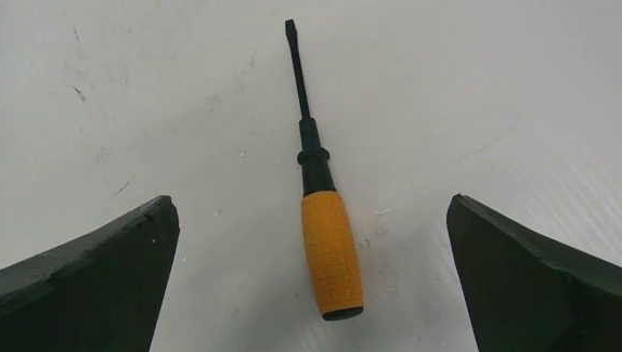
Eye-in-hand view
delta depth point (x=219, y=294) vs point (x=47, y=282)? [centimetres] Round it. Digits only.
14
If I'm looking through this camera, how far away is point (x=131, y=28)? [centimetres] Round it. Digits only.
28
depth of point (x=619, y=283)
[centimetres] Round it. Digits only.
8
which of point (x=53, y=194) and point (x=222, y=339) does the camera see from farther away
point (x=53, y=194)
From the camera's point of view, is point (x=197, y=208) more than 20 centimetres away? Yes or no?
Yes
